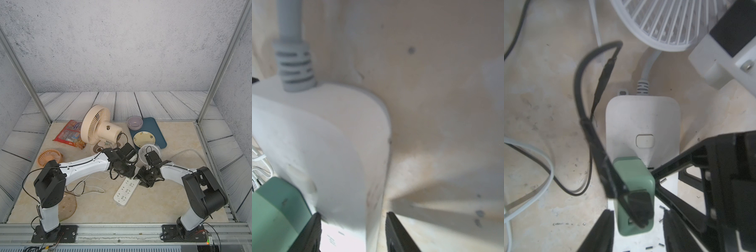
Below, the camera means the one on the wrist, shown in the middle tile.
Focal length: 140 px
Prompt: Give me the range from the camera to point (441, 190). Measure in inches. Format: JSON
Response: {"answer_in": 2.8}

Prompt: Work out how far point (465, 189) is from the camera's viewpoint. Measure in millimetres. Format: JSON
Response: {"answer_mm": 65}

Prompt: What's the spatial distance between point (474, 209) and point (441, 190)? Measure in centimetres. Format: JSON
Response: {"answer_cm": 1.4}

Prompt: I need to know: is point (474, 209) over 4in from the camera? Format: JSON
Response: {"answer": false}

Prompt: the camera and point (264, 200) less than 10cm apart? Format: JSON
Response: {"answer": true}

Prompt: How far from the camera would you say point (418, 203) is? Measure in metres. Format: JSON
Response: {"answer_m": 0.084}

